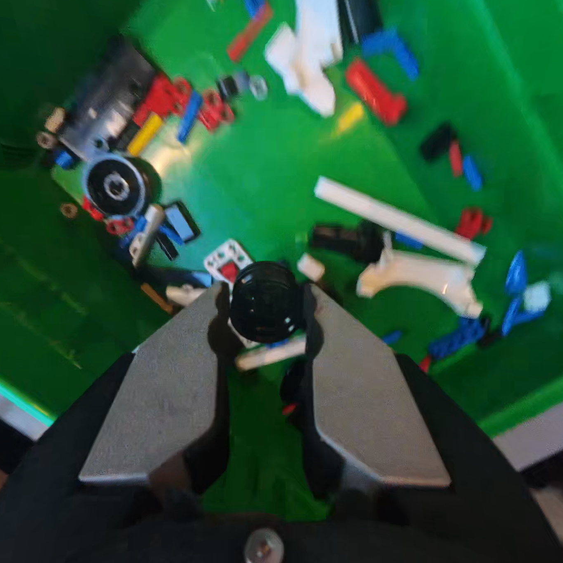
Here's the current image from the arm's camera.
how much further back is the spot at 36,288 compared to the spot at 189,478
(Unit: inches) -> 3.0 in.
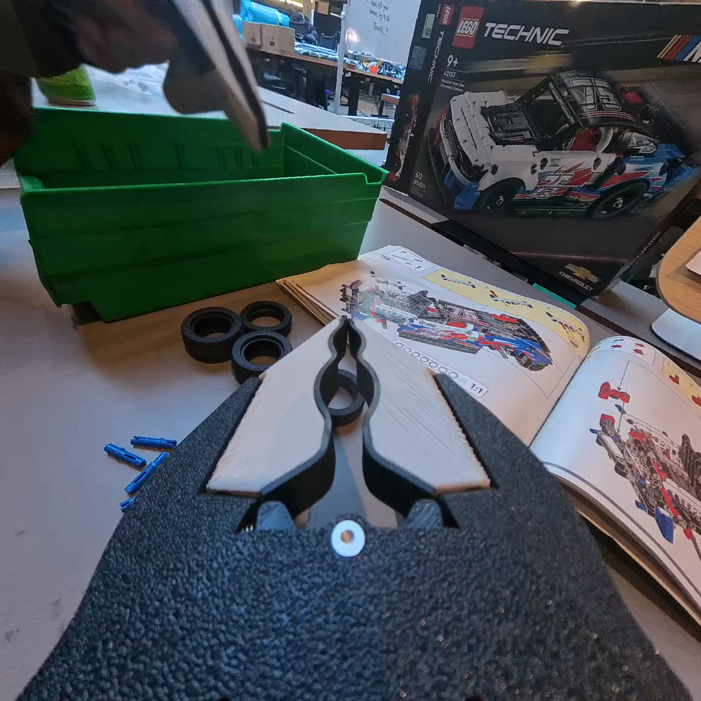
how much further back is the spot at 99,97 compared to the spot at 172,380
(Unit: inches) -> 10.0 in.
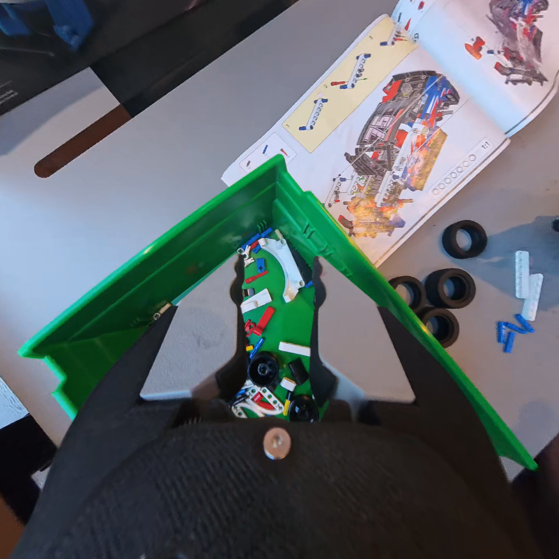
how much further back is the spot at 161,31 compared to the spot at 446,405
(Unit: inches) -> 8.3 in.
